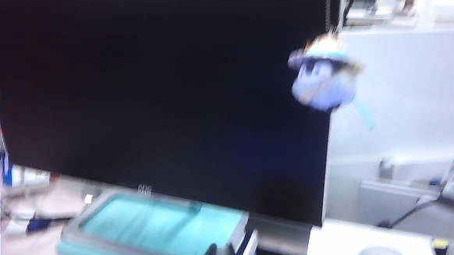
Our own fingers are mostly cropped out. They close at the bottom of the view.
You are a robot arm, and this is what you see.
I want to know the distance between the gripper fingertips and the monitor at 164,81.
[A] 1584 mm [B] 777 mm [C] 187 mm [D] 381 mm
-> [D]
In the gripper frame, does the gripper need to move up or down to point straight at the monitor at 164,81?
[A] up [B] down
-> [B]
